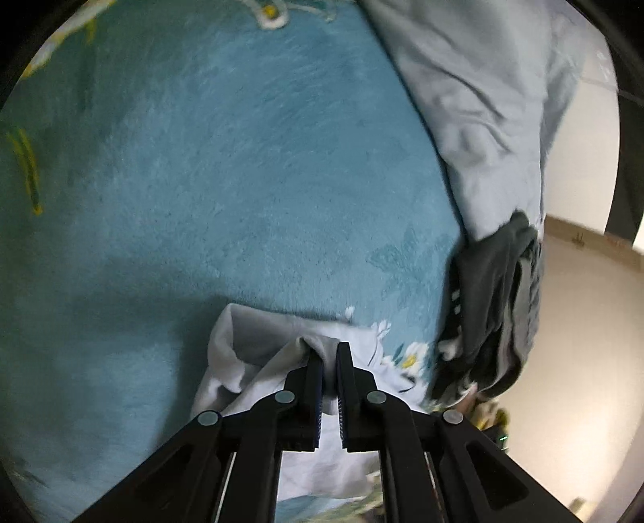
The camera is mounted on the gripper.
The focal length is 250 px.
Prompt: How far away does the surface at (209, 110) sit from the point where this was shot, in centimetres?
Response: 6.8 cm

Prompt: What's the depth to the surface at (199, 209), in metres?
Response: 0.080 m

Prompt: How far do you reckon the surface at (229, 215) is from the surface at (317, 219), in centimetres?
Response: 4.2 cm

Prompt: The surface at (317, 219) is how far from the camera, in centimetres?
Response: 11.4 cm

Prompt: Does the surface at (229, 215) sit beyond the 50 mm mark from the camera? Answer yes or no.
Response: yes

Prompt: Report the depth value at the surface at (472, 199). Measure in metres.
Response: 0.202 m

